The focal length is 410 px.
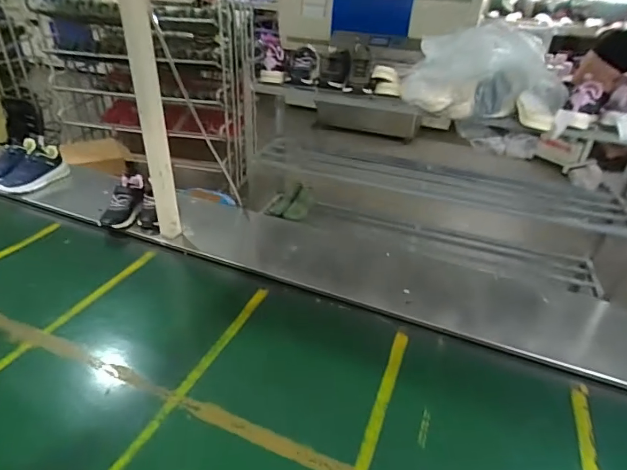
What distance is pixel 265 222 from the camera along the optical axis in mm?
1397

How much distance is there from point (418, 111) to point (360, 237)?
2.758 ft

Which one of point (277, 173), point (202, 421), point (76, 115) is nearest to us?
point (202, 421)

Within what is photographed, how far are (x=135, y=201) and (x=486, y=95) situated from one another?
98.3cm

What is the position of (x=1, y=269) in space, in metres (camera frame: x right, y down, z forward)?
(-0.790, 0.089, 1.048)

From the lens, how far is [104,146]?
1886 millimetres

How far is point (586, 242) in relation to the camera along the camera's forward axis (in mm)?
1296

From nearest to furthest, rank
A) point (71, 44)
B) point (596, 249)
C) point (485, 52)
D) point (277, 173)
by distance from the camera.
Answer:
point (485, 52) < point (596, 249) < point (277, 173) < point (71, 44)

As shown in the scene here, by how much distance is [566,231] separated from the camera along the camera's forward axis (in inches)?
54.83

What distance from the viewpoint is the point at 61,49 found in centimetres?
231.6

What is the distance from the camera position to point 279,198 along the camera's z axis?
1606 mm

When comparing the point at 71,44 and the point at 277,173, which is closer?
the point at 277,173

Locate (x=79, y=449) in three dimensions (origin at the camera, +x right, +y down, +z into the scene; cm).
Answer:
(-37.0, 34.0, 65.5)

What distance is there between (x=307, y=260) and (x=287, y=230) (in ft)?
0.409

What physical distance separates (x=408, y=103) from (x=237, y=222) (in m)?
0.657

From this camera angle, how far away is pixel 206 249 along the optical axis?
1373 mm

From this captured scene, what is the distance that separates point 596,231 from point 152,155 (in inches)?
50.07

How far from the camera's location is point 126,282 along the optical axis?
1.061 m

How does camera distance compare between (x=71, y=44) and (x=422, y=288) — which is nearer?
(x=422, y=288)

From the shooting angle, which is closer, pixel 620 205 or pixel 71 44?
pixel 620 205

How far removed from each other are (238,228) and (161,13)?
1.439 meters

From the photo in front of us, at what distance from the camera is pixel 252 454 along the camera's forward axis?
2.185ft

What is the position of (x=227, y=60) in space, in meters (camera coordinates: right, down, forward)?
(-0.441, -0.894, 2.120)
